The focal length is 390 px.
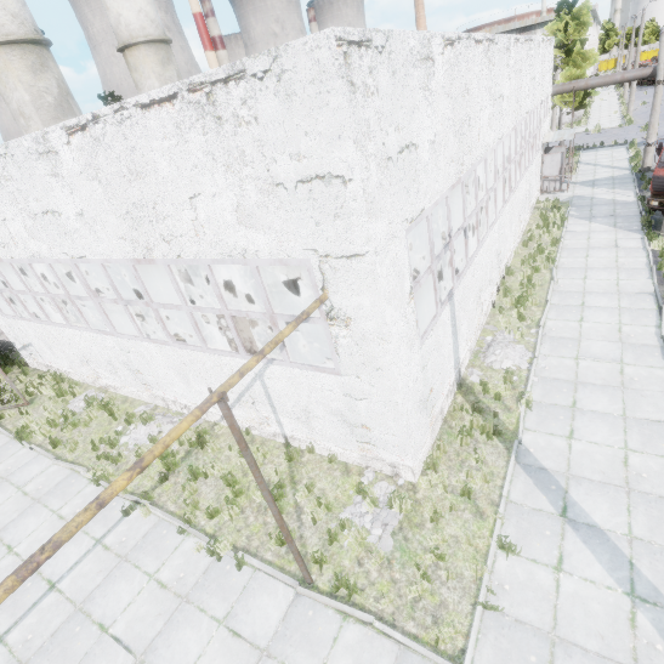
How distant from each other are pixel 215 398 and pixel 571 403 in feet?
27.7

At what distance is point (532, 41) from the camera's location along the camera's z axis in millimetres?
15829

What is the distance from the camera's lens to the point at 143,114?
6566 mm

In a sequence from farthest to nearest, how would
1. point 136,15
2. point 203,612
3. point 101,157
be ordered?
1. point 136,15
2. point 101,157
3. point 203,612

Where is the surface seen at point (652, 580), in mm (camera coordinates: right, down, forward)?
(5013, 3887, 5815)

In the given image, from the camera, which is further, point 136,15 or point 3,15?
point 136,15

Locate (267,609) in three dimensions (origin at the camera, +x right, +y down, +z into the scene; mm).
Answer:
(-1109, 4861, 6895)

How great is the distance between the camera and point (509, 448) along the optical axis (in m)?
8.48

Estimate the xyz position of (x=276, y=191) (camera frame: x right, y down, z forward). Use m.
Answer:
(-0.85, -2.17, 6.03)

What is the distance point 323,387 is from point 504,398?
194 inches

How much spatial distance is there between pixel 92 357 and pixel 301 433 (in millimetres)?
8683

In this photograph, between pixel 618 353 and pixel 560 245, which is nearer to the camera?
pixel 618 353

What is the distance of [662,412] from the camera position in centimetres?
821

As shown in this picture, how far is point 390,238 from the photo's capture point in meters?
6.14

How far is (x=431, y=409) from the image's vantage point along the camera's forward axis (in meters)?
8.76

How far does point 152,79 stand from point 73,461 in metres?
21.3

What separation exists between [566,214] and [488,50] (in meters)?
12.0

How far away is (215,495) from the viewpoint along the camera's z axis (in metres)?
9.39

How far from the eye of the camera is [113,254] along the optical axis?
944cm

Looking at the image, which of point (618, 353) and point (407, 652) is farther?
point (618, 353)

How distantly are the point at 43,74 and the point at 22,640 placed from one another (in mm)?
21307

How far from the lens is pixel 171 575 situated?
26.1ft

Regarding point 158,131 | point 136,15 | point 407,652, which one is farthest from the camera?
point 136,15
